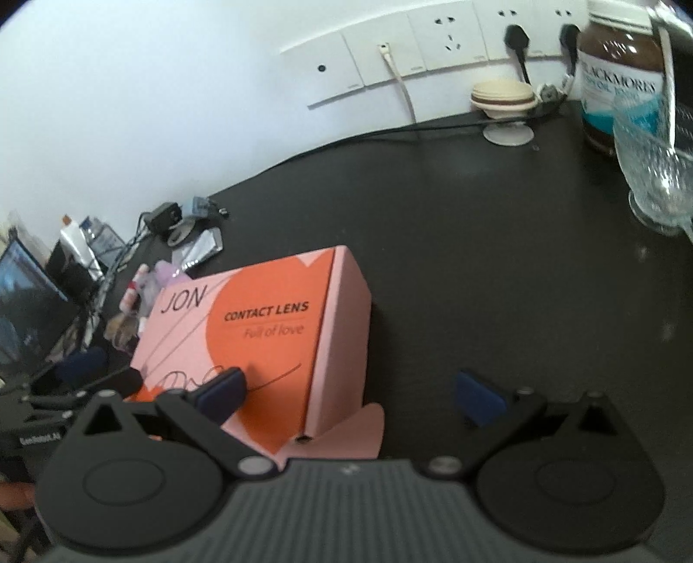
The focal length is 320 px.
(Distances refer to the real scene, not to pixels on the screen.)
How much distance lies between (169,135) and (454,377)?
1.743 feet

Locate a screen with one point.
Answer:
(26, 299)

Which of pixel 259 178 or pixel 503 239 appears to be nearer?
pixel 503 239

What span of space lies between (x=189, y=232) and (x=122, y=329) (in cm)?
17.7

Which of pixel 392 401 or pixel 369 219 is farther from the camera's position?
pixel 369 219

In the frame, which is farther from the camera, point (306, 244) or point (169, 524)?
point (306, 244)

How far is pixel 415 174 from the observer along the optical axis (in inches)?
12.11

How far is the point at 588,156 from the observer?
0.233m

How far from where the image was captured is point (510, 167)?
0.865 feet

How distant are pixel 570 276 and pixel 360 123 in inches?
13.49

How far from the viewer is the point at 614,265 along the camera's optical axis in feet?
0.552

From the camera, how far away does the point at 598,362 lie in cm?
14.3

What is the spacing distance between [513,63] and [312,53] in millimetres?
260

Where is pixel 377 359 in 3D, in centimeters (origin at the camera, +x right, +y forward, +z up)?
(1.9, 20.4, -4.1)

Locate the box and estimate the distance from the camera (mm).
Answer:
(269,329), 169 mm

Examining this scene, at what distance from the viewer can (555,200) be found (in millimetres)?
221

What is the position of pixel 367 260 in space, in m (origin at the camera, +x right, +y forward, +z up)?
(0.016, 0.259, 0.028)

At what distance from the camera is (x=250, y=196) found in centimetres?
42.0

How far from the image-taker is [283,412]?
0.136 m
